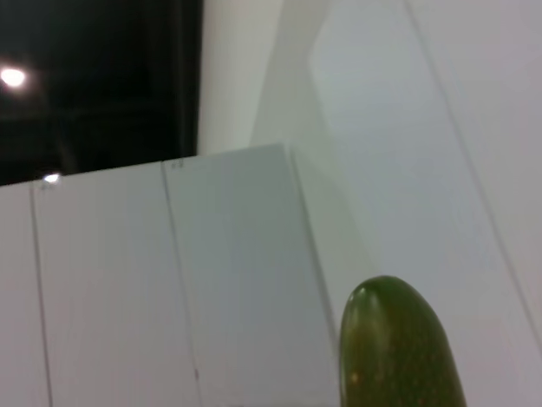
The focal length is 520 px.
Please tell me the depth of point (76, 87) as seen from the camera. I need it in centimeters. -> 372 centimeters
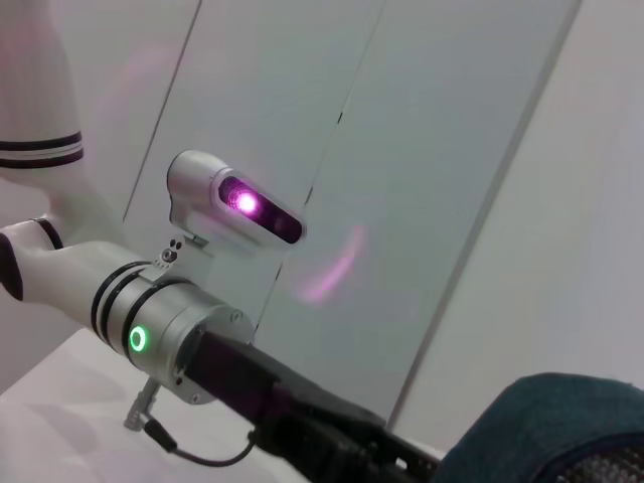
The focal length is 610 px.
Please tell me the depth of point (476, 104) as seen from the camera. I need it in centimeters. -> 96 centimeters
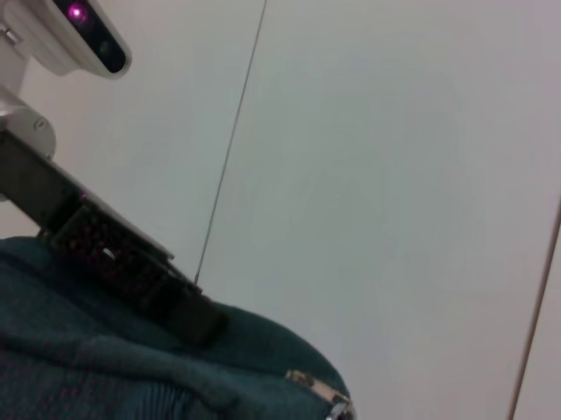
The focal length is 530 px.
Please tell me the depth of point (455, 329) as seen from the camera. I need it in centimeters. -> 37 centimeters
